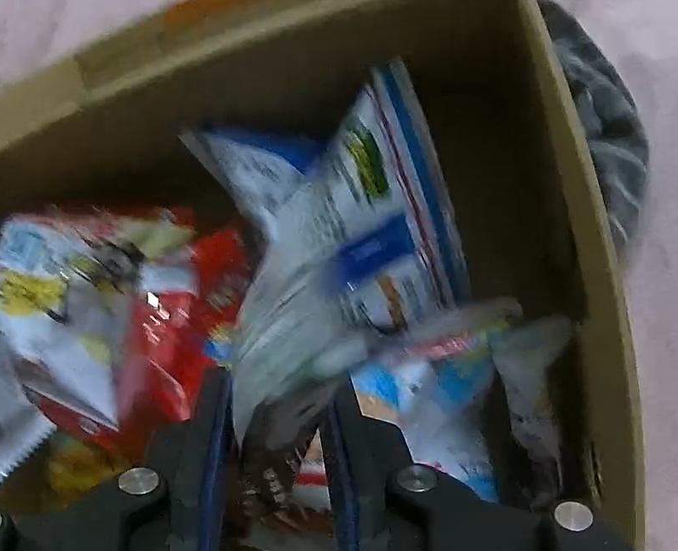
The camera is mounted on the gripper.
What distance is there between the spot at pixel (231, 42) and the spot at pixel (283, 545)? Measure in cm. Around 17.8 centimeters.
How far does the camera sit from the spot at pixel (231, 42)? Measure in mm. Looks like 151 millimeters.
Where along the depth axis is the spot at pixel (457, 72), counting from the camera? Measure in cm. Its depth is about 17.9 centimeters.
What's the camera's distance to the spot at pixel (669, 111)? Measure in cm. Its depth is about 23.9 centimeters.
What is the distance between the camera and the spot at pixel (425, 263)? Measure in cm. About 19.1 centimeters.
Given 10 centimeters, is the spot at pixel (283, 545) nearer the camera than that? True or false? false
